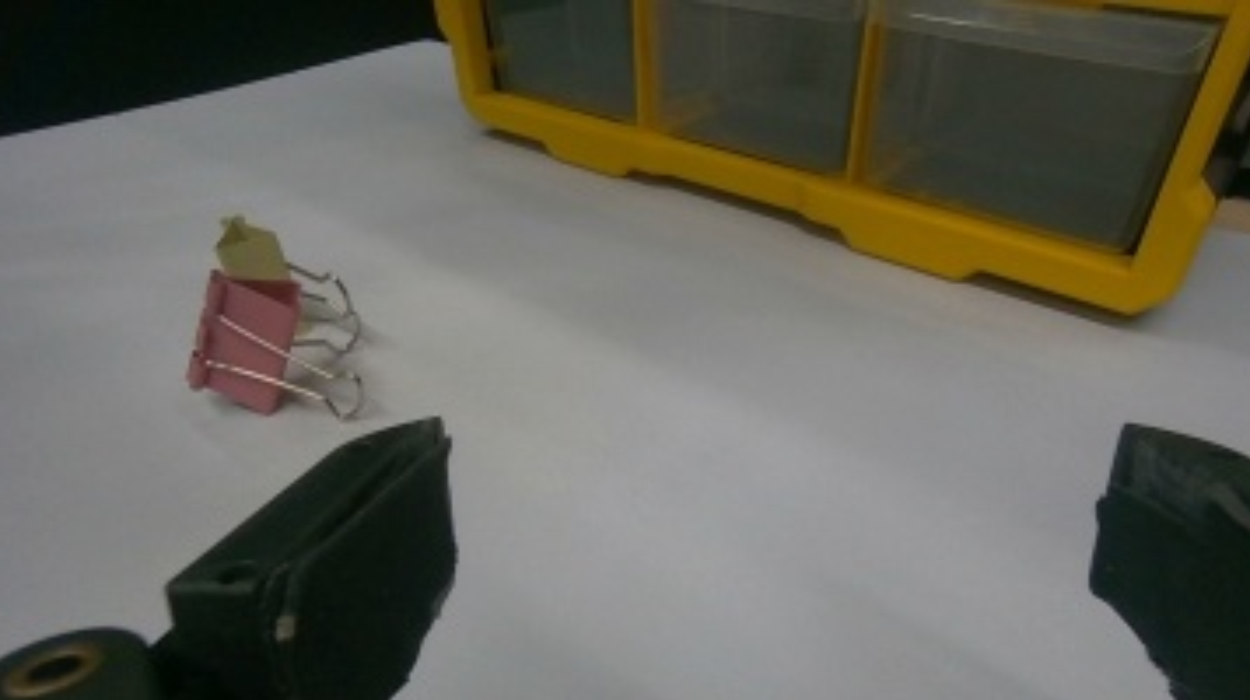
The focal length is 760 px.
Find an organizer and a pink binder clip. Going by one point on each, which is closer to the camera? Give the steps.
Organizer: pixel (982, 131), depth ≈ 29.4 cm
Pink binder clip: pixel (250, 309), depth ≈ 24.2 cm
Compare the depths: 24.2 < 29.4
Closer to the camera: pink binder clip
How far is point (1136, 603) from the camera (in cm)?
7.8
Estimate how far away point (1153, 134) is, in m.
0.258
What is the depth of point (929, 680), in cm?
17.8
